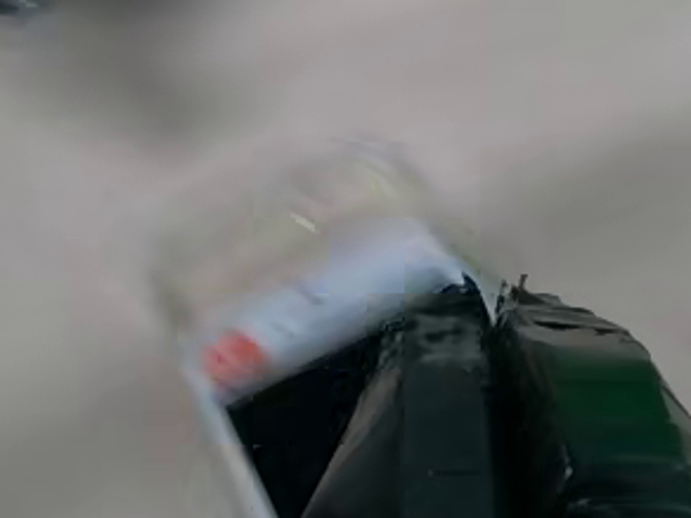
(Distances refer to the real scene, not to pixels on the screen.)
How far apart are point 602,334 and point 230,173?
13.7 centimetres

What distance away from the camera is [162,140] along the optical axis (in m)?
0.212

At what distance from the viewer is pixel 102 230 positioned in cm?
20.2

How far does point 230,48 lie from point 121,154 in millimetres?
37

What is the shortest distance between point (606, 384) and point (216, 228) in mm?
139

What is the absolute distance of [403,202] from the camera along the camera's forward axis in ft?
0.645

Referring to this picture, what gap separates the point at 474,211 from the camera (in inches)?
7.58

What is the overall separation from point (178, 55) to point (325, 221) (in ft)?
0.196

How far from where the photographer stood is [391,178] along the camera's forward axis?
20.0 cm

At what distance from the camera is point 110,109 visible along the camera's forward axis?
0.217 m

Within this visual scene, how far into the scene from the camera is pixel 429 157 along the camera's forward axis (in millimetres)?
201

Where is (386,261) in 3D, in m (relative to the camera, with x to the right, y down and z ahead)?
(0.009, 0.000, 0.190)

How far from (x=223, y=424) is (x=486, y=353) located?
0.347 feet

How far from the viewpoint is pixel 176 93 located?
0.715 ft

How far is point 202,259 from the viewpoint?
0.644ft

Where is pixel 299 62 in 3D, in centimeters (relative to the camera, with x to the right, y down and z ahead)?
(-1.1, -4.6, 21.8)

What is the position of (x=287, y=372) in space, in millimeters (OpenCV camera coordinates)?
(-11, 22, 180)
